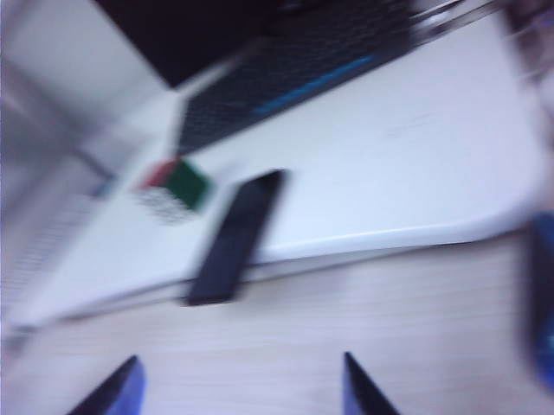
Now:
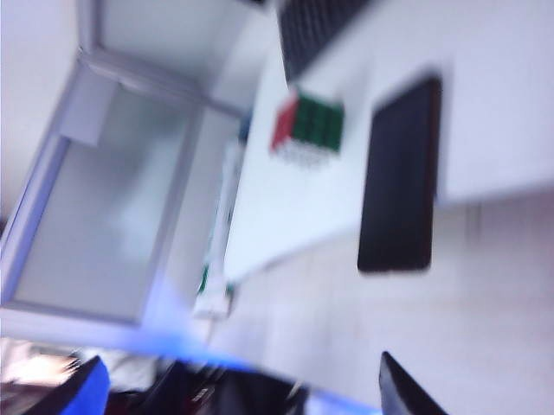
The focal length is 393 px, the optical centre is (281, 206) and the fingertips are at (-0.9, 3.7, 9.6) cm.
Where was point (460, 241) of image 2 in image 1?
[275, 299]
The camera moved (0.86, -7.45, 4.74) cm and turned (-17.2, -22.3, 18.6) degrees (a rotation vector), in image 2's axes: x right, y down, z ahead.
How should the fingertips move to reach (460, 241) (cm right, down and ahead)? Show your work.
In image 1: (275, 299)
Lens distortion: small
Without the rotation = (275, 299) rotated by (17.2, 22.3, -18.6) degrees = (445, 153)
Shift in y = 153 − 241 = -88 px
Pixels from centre = 153 − 206 = -53 px
Depth = (focal length × move down − pixels from centre × move ahead) ÷ shift = (393 × (-7.45) − (-53) × 4.74) ÷ (-88) = (-2927.85 − (-251.22)) ÷ (-88) = -2676.63 ÷ (-88) = 30.4 cm
Right of the camera = (x − centre x) × depth ÷ focal length = (460 − 281) × 30.4 ÷ 393 = 13.8 cm
Down from the camera = (y − centre y) × depth ÷ focal length = (241 − 206) × 30.4 ÷ 393 = 2.7 cm
Offset = (right, down, depth) − fingertips = (13.8, 2.7, 30.4) − (-0.9, 3.7, 9.6) = (14.7, -1.0, 20.8) cm
Between the fingers? no
